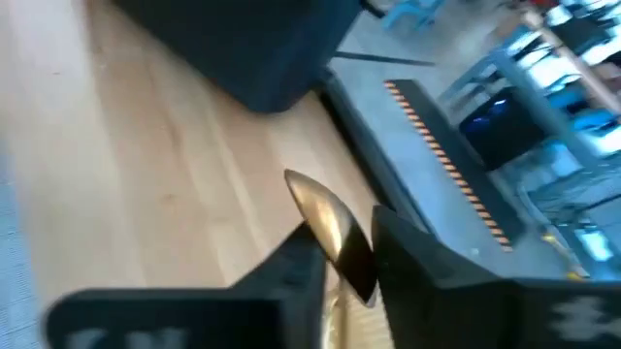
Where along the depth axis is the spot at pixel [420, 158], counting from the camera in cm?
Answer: About 212 centimetres
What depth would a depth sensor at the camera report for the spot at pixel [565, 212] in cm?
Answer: About 278 centimetres
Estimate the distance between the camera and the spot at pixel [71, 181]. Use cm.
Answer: About 22 centimetres
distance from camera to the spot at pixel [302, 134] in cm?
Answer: About 36 centimetres
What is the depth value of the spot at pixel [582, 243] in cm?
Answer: About 261 centimetres
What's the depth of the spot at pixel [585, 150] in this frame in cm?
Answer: About 220 centimetres
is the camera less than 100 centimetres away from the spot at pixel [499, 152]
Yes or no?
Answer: No
